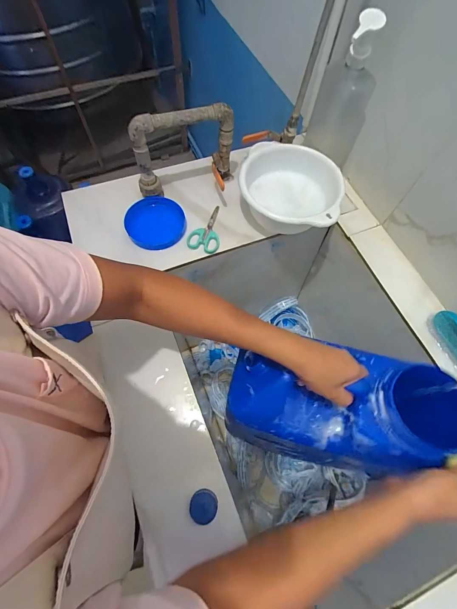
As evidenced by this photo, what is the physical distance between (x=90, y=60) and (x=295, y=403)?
5.302 ft

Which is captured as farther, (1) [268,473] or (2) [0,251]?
(1) [268,473]

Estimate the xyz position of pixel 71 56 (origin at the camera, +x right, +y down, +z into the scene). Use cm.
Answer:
(-67.6, -107.2, 125.5)

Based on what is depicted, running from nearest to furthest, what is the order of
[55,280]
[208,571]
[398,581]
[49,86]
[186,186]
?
[55,280] → [208,571] → [398,581] → [186,186] → [49,86]

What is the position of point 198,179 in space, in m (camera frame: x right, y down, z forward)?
(-0.068, -0.285, 0.662)

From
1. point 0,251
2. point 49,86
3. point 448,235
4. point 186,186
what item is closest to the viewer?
point 0,251

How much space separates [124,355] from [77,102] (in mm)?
1487

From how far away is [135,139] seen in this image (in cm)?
50.5

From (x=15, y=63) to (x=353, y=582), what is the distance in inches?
79.59

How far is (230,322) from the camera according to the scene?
34.8cm

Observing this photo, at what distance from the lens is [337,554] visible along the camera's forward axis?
29.5 cm

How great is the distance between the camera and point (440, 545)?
44.9 cm

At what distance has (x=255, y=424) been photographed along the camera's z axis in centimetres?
42.2

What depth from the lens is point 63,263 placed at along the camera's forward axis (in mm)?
253

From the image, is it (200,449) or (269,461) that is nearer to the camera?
(200,449)

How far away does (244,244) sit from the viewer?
59.7 centimetres

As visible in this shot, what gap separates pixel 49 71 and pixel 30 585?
1.736m

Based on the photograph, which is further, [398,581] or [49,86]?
[49,86]

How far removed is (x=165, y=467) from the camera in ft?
1.366

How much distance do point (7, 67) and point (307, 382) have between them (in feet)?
5.948

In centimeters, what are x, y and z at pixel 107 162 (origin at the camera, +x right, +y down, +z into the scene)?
(-74.6, -87.4, 178.6)

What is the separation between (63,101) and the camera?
4.562ft

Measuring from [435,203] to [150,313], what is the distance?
514mm
